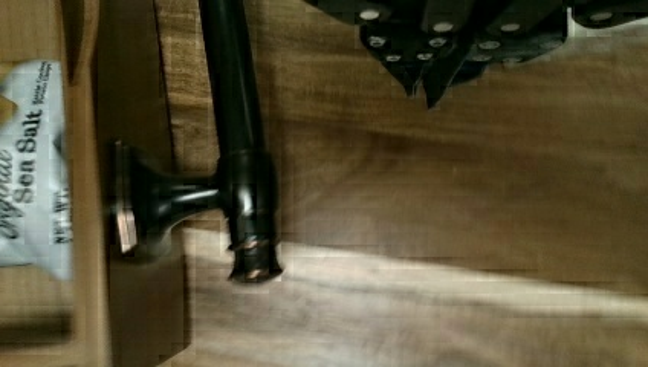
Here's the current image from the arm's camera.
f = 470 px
Question: Determine whether the spot at pixel (x=312, y=22) is positioned at a distance of less than 10 cm from the camera. (Y/N)
Answer: N

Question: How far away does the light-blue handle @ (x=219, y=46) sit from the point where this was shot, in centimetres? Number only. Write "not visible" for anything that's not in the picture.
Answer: not visible

Question: Tell me the distance from the camera to the spot at pixel (x=142, y=350). Measure in centimetres. Number only.
Answer: 20.3

Question: Please compute the straight-line distance between the spot at pixel (x=245, y=116) and the long black metal bar handle @ (x=233, y=115). Measure in centimetres. Number only. Write "not visible" for anything that's not in the picture.
Answer: 0.6

